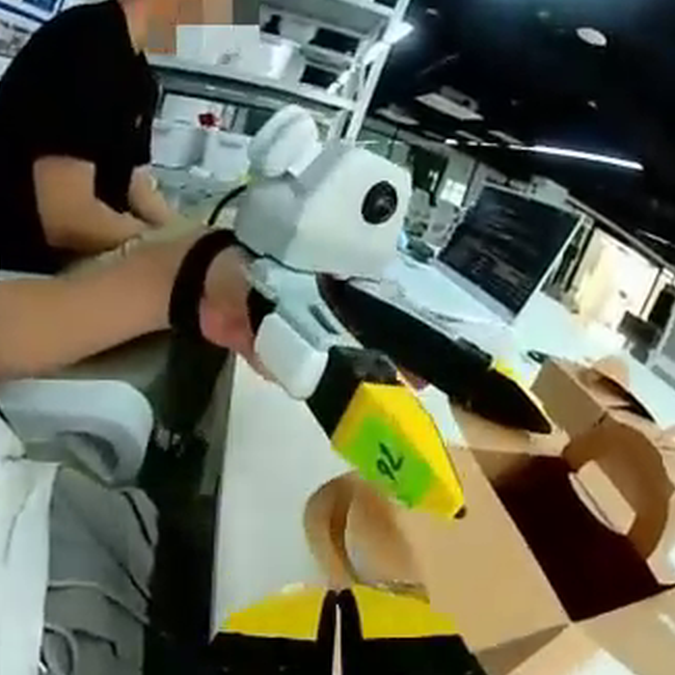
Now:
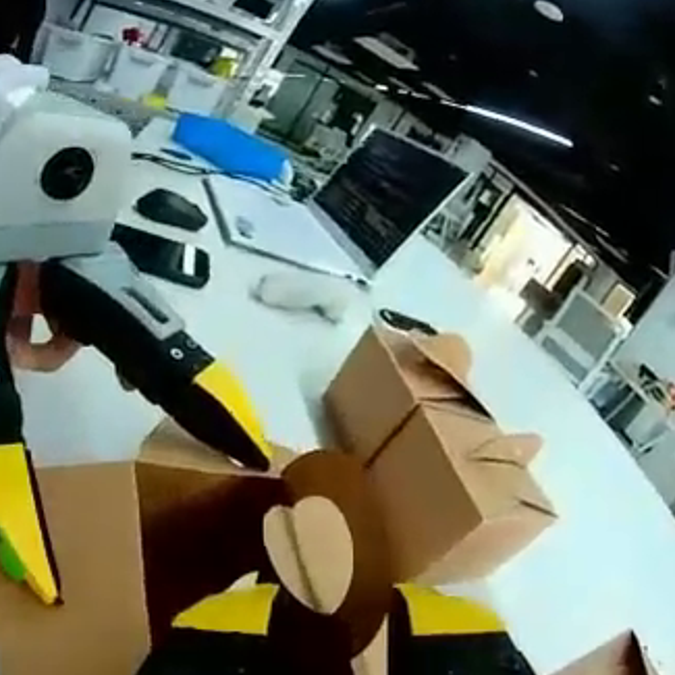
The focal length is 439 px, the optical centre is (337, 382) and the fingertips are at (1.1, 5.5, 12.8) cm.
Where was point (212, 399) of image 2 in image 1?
[509, 382]
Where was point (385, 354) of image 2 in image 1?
[567, 376]
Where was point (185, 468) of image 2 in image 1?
[492, 449]
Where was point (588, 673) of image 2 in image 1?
out of view
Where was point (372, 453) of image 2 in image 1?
[572, 460]
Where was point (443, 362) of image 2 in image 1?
[615, 377]
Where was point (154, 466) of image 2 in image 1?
[473, 449]
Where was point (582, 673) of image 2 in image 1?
out of view
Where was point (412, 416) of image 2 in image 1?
[602, 421]
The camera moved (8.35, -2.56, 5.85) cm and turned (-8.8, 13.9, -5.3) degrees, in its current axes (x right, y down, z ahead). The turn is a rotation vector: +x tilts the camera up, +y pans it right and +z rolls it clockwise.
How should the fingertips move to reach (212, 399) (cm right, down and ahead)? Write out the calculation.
Same point in image 1: (509, 382)
Lens distortion: small
With the camera's turn undone = (509, 382) rotated by (8.8, -13.9, 5.3) degrees = (398, 326)
Parallax in x = 398 - 212 = 186 px
Pixels from centre = 398 - 337 = 61 px
Depth = (focal length · move right - pixels from centre · move ahead) / parallax = (439 · 8.35 - 61 · 5.85) / 186 = (3665.65 - 356.85) / 186 = 3308.8 / 186 = 17.8 cm
Right of the camera = (x - centre x) · depth / focal length = (212 - 337) · 17.8 / 439 = -5.1 cm
Down from the camera = (y - centre y) · depth / focal length = (399 - 382) · 17.8 / 439 = 0.7 cm
Offset = (right, down, depth) - fingertips = (-5.1, 0.7, 17.8) - (1.1, 5.5, 12.8) = (-6.2, -4.8, 5.0) cm
Between the fingers? no
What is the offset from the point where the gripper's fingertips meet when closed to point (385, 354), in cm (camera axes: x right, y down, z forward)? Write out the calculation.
Same point in image 1: (567, 376)
Lens distortion: too large to triangulate
Estimated depth ≈ 33.3 cm
Right of the camera = (x - centre x) · depth / focal length = (385 - 337) · 33.3 / 439 = 3.6 cm
Down from the camera = (y - centre y) · depth / focal length = (354 - 382) · 33.3 / 439 = -2.1 cm
Offset = (right, down, depth) - fingertips = (3.6, -2.1, 33.3) - (1.1, 5.5, 12.8) = (2.5, -7.6, 20.5) cm
Between the fingers? no
